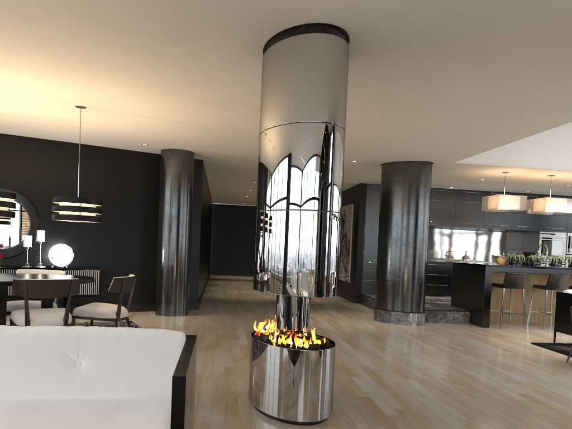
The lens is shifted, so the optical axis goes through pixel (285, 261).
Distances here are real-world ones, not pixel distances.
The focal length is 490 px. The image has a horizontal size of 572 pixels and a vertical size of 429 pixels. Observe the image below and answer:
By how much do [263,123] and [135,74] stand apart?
1.61 m

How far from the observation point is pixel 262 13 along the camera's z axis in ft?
10.5

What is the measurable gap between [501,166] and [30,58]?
7108 mm

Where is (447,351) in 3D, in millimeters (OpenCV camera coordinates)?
(2030, 1129, 6192)

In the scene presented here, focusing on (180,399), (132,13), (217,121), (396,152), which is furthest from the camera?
(396,152)

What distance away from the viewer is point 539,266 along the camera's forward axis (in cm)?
874

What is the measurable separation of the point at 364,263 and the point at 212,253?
29.5ft

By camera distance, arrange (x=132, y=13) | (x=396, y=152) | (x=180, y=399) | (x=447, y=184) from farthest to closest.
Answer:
(x=447, y=184) > (x=396, y=152) > (x=132, y=13) > (x=180, y=399)

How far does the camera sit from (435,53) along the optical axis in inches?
147

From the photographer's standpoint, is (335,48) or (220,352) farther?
(220,352)

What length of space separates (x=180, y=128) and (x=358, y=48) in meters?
3.45

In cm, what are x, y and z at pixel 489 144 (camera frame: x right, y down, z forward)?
(276, -160, 671)

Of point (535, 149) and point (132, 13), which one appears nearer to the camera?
point (132, 13)

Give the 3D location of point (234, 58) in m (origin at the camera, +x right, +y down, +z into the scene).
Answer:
(-0.42, -1.65, 3.99)

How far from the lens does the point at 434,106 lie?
16.7ft

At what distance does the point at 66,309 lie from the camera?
5097mm

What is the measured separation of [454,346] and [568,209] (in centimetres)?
410

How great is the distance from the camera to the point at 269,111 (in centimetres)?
356

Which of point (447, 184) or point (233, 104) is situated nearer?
point (233, 104)

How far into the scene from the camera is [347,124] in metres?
5.98

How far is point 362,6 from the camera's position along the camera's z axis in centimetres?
306

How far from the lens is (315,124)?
10.9 feet

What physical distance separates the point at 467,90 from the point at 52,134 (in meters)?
5.83
